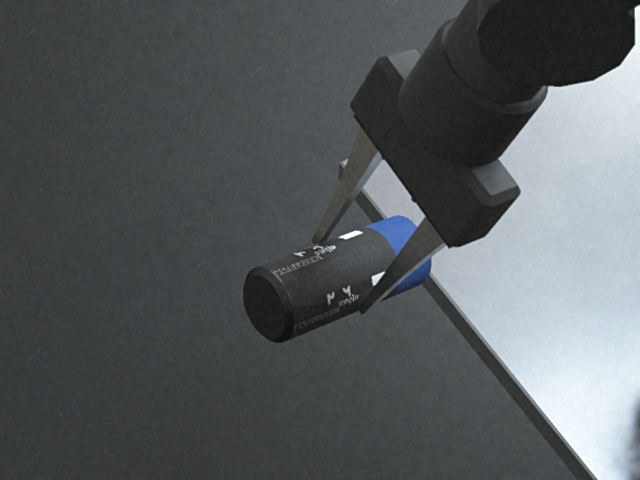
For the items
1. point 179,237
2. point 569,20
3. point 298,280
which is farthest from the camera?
point 179,237

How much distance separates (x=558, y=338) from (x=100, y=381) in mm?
924

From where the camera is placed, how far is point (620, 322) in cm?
113.2

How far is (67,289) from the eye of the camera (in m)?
1.97

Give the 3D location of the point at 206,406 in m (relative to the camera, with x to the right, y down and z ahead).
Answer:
(-0.154, 0.226, 1.879)

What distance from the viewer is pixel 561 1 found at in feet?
2.25

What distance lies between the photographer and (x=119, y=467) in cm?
182.9

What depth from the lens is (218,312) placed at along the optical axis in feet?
6.42

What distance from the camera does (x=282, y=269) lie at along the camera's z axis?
0.91 metres

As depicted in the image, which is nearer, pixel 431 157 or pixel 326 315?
pixel 431 157

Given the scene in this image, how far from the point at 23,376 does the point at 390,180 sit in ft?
2.86

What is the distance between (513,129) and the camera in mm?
784

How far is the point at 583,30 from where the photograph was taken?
0.70 m

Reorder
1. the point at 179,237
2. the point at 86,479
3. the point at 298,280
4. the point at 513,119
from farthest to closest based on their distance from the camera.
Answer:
the point at 179,237, the point at 86,479, the point at 298,280, the point at 513,119

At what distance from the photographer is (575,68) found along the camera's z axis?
727 millimetres

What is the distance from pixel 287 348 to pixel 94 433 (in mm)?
289

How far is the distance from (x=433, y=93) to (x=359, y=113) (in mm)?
94

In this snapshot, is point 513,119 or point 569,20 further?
point 513,119

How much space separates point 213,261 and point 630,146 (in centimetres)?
89.3

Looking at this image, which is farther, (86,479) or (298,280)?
(86,479)

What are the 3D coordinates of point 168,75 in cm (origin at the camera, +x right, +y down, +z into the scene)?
(-23.9, -26.0, 218.2)

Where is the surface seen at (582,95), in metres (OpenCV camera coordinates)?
(0.239, -0.131, 1.257)

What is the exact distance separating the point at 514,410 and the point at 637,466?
2.703 ft
